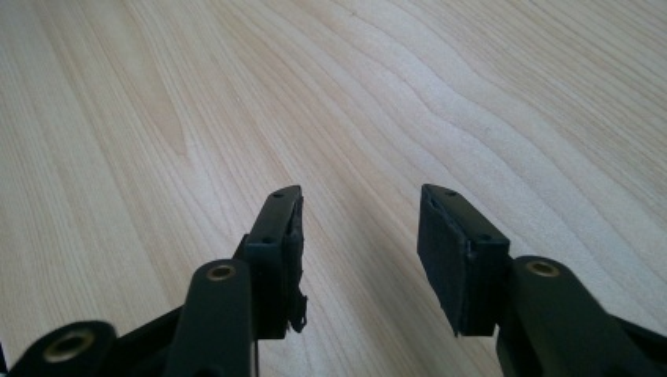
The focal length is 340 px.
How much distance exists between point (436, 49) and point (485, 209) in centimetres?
8.0

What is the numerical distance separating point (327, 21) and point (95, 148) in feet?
0.468

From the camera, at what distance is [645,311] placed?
118mm

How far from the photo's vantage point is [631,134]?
0.443 feet

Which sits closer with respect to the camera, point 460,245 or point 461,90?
point 460,245

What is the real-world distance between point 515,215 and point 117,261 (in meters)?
0.179

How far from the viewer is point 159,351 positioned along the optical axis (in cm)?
6.0

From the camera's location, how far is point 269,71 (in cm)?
17.6

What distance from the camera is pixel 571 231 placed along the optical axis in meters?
0.129

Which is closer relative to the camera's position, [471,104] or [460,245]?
[460,245]

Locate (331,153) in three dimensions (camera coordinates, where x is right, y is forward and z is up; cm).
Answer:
(-0.1, 15.7, 1.6)

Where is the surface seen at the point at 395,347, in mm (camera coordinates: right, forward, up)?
(24, 129, -61)

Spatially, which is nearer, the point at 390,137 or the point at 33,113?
the point at 390,137

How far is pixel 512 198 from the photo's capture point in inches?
5.38

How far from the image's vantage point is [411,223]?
0.141 m

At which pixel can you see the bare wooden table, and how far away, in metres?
(394, 95), 0.159 metres

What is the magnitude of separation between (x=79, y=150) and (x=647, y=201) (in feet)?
0.869

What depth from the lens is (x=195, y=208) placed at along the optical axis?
0.162 metres
